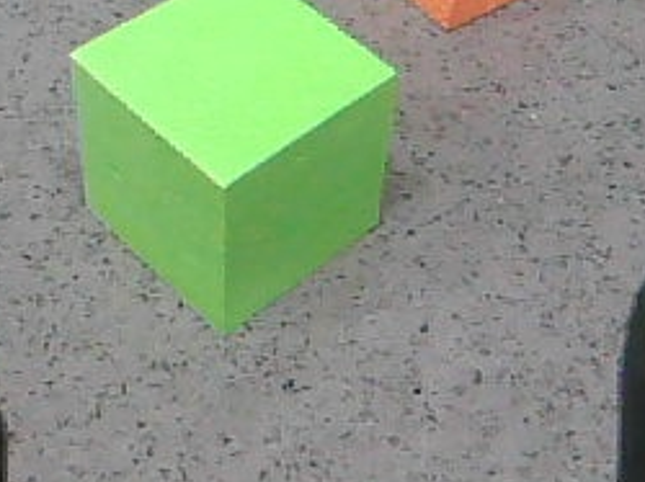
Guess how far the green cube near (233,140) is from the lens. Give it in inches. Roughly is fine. 12 inches.
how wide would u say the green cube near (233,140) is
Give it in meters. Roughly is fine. 0.09 meters.
